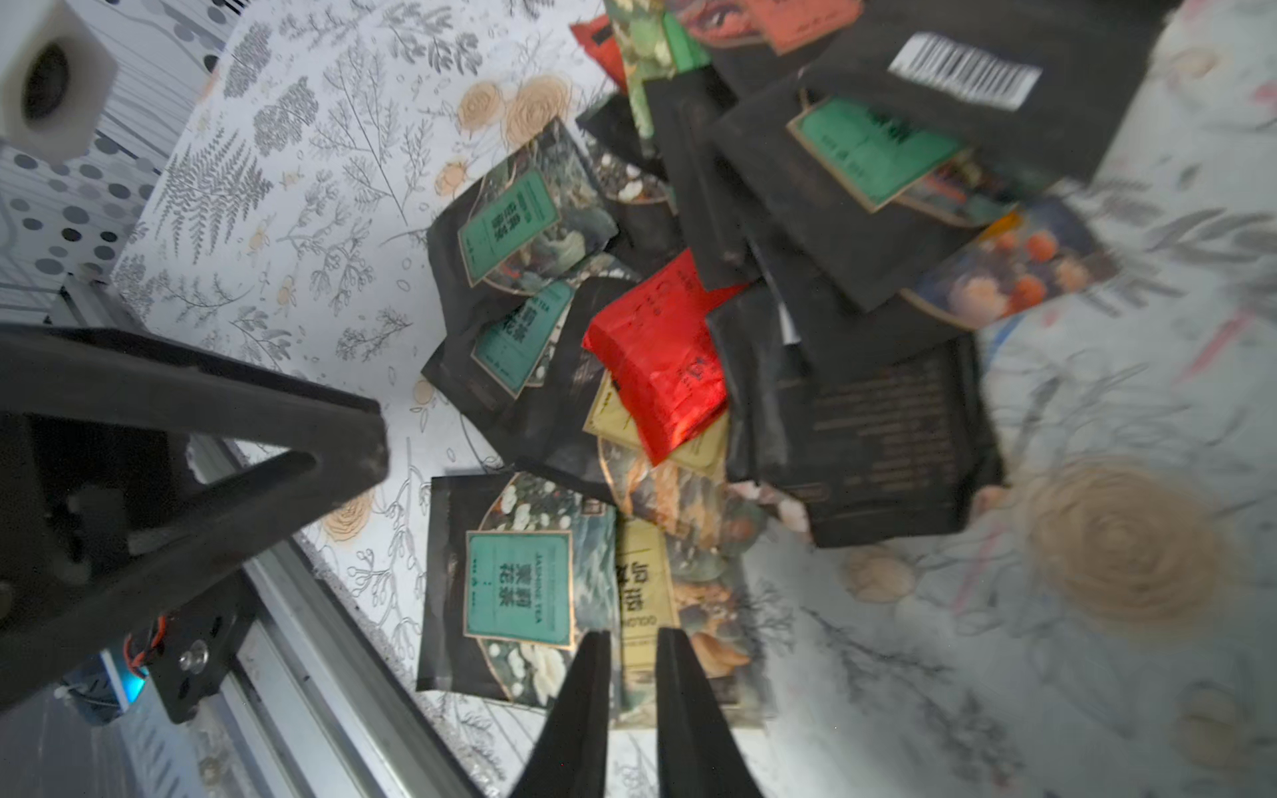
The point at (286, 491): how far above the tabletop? about 0.090 meters
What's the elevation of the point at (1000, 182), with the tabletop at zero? about 0.017 meters
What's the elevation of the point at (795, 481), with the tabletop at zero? about 0.019 meters
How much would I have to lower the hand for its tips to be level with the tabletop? about 0.062 meters
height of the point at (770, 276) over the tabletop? about 0.028 meters
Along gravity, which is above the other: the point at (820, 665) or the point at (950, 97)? the point at (950, 97)
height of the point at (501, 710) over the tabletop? about 0.000 meters
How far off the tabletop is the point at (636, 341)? about 0.023 meters
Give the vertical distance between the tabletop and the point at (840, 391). about 0.018 meters
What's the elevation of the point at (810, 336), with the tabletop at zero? about 0.025 meters
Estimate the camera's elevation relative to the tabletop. about 0.158 meters
